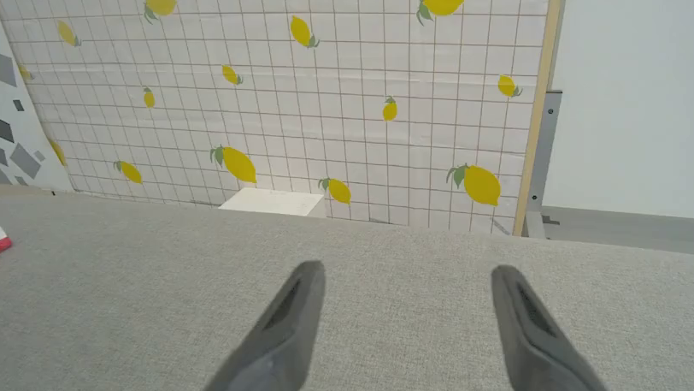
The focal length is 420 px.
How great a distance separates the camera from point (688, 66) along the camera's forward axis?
82.9 cm

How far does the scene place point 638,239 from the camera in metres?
0.978

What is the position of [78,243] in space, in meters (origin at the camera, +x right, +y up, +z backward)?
(-0.276, -0.050, -0.461)

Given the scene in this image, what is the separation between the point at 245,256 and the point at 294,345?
1.112 feet

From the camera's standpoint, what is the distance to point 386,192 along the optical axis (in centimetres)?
98.3

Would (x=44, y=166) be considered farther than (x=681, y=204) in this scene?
Yes

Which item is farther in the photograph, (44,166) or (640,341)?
(44,166)

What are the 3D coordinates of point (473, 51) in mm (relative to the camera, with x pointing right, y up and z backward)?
(238, 269, -799)

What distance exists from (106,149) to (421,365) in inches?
46.28

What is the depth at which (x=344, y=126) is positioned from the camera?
0.948 m

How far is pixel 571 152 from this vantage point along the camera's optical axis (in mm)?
979

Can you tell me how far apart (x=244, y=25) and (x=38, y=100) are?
66.1 centimetres

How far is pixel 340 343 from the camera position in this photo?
11.60 inches

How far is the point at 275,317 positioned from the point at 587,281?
344mm

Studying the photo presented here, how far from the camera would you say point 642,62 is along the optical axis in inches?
33.75

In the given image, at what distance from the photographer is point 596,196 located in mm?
1000

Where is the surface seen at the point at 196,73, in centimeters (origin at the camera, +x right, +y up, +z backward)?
(-33.2, 27.0, -100.9)

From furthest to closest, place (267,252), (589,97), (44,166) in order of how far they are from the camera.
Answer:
(44,166) > (589,97) > (267,252)

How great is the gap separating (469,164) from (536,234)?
0.214 m

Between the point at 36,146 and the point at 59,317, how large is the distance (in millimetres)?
1155

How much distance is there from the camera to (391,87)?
87.9 cm

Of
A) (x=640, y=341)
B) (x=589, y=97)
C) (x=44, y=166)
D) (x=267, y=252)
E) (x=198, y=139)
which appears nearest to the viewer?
(x=640, y=341)

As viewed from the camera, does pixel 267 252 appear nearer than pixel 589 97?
Yes
